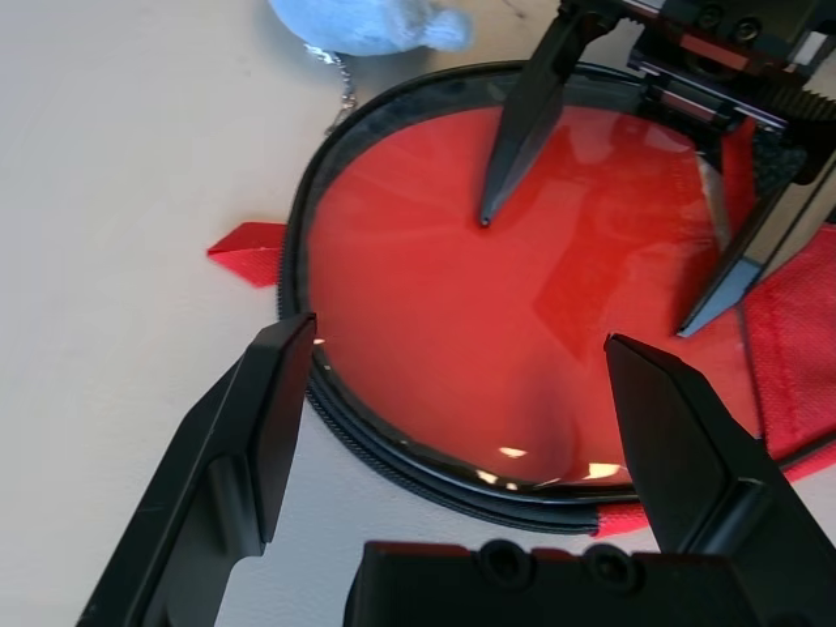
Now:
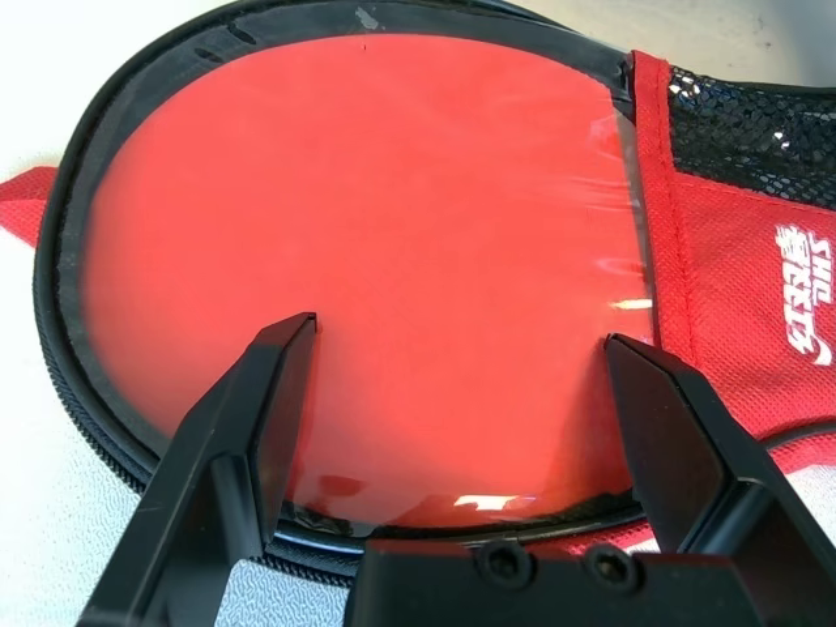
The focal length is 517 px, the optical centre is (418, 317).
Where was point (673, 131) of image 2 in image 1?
[756, 175]
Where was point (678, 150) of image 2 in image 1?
[760, 191]
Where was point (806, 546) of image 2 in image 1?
on the gripper
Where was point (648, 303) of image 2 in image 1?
[737, 317]
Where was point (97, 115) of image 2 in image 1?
[307, 184]
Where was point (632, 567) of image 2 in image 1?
on the gripper
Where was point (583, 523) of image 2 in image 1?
hidden
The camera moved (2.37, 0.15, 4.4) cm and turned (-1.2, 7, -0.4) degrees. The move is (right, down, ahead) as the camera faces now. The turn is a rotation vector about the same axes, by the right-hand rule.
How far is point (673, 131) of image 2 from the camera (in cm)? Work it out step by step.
Match in image 1: (756, 175)
Lens distortion: small
With the camera's turn undone = (756, 175) rotated by (1.2, -7, 0.4) degrees = (675, 175)
Parallax in y = 175 - 131 = 44 px
Pixels from centre = 175 - 317 = -142 px
Depth = (focal length × move down - pixels from centre × move ahead) / parallax = (517 × 0.15 - (-142) × 4.4) / 44 = (77.55 - (-624.8)) / 44 = 702.35 / 44 = 16.0 cm
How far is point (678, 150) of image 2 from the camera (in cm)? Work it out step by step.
Match in image 1: (760, 191)
Lens distortion: small
With the camera's turn undone = (760, 191) rotated by (1.2, -7, 0.4) degrees = (678, 191)
Parallax in y = 191 - 150 = 41 px
Pixels from centre = 191 - 317 = -126 px
Depth = (focal length × move down - pixels from centre × move ahead) / parallax = (517 × 0.15 - (-126) × 4.4) / 41 = (77.55 - (-554.4)) / 41 = 631.95 / 41 = 15.4 cm
